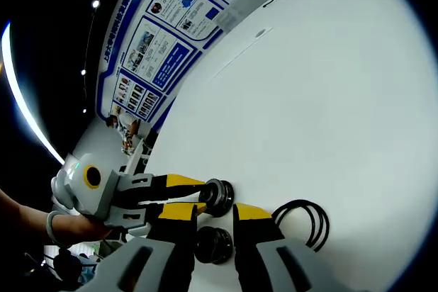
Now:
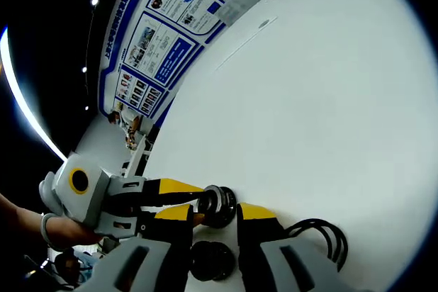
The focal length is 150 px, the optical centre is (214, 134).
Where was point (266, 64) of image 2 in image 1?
[261, 72]
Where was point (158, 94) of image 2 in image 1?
[155, 99]
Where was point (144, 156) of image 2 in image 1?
[141, 160]
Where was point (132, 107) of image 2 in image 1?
[130, 111]
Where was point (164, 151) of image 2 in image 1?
[165, 150]
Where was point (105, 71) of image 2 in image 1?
[104, 75]
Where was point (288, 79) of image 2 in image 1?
[280, 86]
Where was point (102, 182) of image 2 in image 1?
[112, 179]
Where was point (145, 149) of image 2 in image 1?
[143, 153]
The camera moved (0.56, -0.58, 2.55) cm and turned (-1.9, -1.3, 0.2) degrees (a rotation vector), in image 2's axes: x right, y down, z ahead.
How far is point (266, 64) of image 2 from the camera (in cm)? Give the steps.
Same point in image 1: (261, 72)
Lens distortion: too large to triangulate
Depth ≈ 20.9 cm
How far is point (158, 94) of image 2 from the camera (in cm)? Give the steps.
Same point in image 1: (155, 99)
Lens distortion: too large to triangulate
Depth ≈ 290.9 cm
